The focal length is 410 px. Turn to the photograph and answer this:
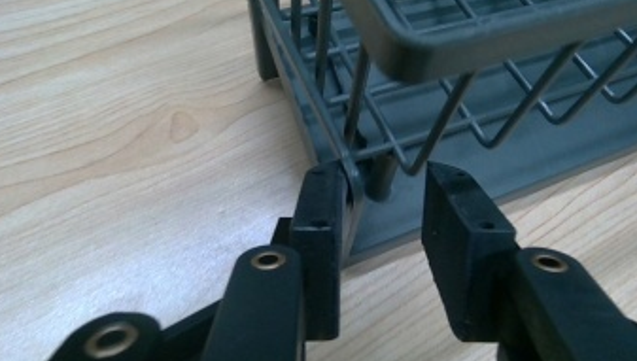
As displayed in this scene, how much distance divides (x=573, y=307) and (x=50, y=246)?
156mm

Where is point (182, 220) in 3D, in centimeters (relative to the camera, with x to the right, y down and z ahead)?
(-4.9, 1.4, 15.3)

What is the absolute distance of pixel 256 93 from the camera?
0.182 m

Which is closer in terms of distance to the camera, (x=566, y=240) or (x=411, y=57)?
(x=411, y=57)

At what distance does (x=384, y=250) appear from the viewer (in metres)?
0.147

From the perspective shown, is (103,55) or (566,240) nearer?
(566,240)

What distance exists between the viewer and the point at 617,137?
17.0cm

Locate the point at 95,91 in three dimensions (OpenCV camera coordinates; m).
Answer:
(-0.093, -0.037, 0.177)

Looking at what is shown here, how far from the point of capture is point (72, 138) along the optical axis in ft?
0.544

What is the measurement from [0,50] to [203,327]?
0.607 ft

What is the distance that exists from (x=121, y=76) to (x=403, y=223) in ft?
0.445

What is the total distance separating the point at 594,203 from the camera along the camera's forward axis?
0.166 m

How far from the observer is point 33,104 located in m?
0.172

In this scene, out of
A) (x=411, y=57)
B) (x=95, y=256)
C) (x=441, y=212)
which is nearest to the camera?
(x=411, y=57)

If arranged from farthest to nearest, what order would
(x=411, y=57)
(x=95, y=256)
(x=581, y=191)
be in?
(x=581, y=191) > (x=95, y=256) > (x=411, y=57)

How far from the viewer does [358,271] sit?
0.147 metres

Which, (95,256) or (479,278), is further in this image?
(95,256)

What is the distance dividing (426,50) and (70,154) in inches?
5.99

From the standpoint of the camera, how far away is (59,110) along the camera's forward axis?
0.563ft

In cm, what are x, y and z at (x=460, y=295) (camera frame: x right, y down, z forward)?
(2.7, 2.2, 7.8)

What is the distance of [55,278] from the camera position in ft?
0.462

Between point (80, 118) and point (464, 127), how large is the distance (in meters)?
0.154
